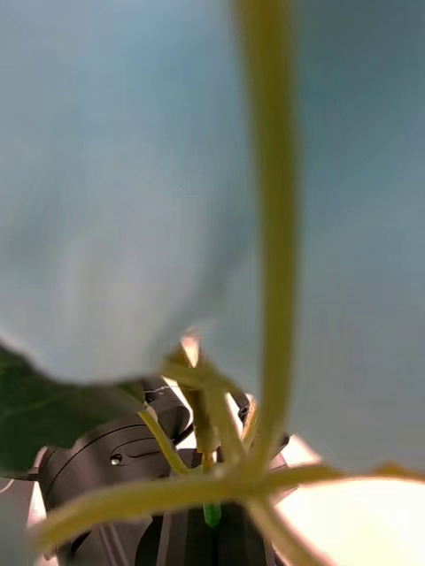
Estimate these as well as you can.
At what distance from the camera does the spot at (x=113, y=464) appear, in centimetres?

19.9 cm

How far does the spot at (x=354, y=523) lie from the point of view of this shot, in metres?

0.326 m

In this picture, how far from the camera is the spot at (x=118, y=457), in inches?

7.9 in

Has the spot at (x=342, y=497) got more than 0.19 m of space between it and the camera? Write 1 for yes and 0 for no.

1

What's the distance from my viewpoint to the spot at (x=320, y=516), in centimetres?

34.2 cm

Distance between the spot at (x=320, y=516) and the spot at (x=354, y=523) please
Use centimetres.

3.2 cm

